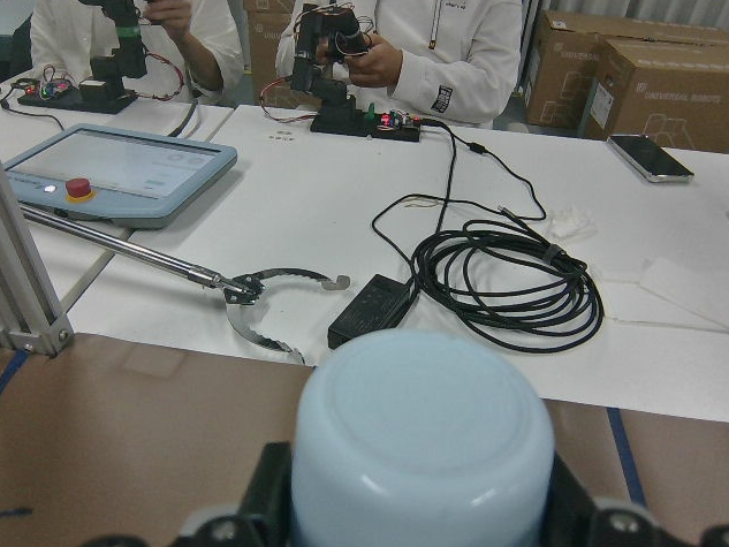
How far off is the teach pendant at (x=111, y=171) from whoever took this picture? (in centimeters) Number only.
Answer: 77.0
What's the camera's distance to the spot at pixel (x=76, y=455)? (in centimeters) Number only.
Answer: 37.6
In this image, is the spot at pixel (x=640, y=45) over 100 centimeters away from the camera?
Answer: yes
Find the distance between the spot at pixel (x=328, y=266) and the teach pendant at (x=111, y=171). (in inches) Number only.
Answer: 14.2
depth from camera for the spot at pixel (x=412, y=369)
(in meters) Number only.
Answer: 0.133
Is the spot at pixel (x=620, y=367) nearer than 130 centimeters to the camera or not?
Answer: yes
